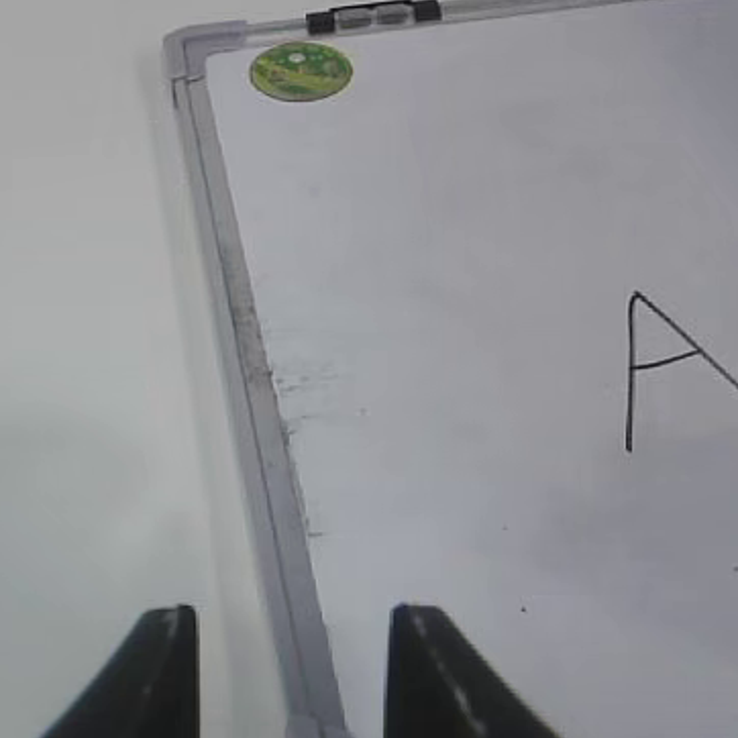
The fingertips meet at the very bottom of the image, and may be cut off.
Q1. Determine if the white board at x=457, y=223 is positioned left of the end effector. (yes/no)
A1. no

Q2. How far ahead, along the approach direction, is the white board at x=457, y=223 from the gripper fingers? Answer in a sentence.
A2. Measured along the approach axis, the fingertips are short of the white board at x=457, y=223 by 36.7 centimetres.

